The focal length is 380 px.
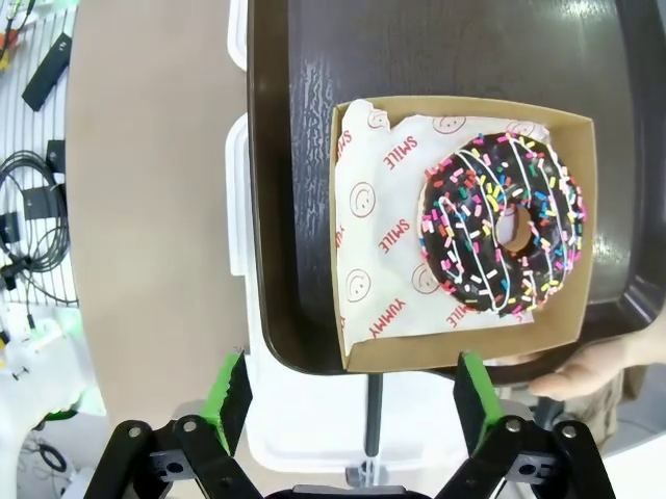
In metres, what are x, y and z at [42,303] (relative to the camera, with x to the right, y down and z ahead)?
(-0.590, 0.090, 0.586)

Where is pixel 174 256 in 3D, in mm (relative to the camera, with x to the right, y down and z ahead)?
(-197, -2, 426)

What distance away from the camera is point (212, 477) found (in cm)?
7.4

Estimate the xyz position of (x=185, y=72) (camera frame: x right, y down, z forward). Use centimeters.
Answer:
(-17.8, -21.8, 38.2)

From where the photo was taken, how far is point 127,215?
16.32 inches

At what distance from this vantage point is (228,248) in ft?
1.395

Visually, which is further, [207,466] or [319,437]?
[319,437]

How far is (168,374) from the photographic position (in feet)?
1.503

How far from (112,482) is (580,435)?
12.1cm

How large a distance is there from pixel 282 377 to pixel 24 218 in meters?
0.593

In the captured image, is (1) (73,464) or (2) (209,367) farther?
(1) (73,464)

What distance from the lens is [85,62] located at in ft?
1.214

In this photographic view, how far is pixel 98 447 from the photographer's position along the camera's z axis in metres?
1.576

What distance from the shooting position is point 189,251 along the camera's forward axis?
1.394 feet

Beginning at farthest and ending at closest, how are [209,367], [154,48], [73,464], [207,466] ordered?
[73,464], [209,367], [154,48], [207,466]

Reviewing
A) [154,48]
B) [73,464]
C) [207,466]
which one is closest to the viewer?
[207,466]

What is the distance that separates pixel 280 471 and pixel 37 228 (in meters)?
0.612

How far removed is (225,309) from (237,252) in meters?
0.083

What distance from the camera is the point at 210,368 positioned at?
456mm

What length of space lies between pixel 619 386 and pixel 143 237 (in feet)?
4.519

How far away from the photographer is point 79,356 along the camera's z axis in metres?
0.590

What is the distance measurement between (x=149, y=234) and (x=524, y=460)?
1.465 feet

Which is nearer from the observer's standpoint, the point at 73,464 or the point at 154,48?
the point at 154,48
